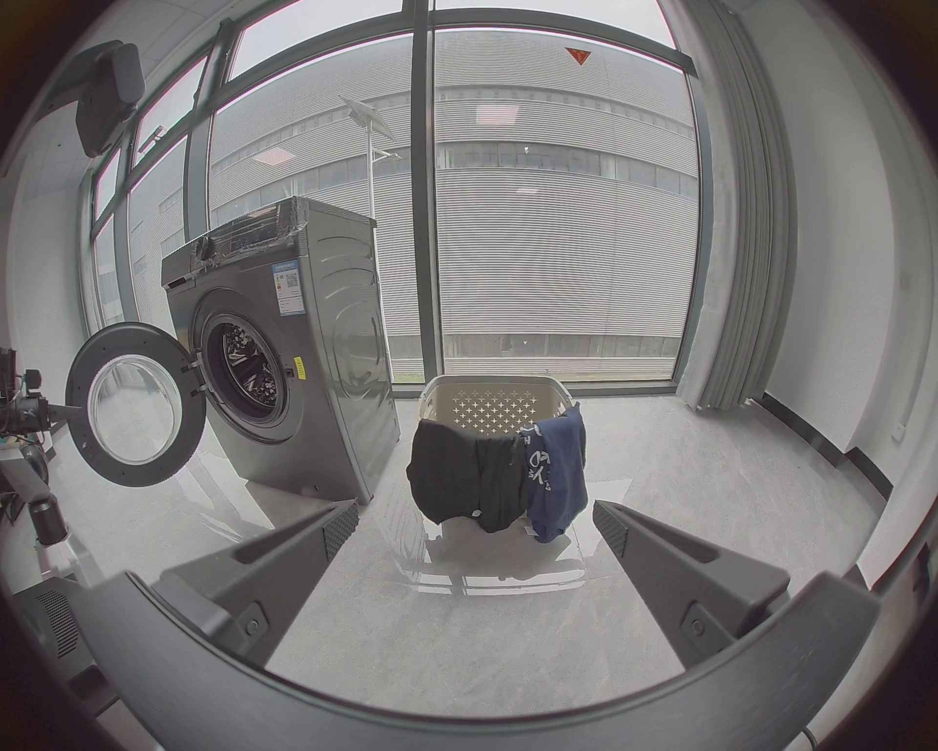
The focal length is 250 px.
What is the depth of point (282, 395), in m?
0.548
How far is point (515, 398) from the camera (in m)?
0.768
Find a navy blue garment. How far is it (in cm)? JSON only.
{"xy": [555, 444], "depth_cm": 49.0}
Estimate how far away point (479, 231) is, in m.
1.064
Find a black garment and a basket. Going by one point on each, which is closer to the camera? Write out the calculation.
Black garment: at (460, 473), depth ≈ 53.8 cm
Basket: at (490, 405), depth ≈ 78.5 cm
Compare the depths: 53.8 < 78.5
Closer: black garment
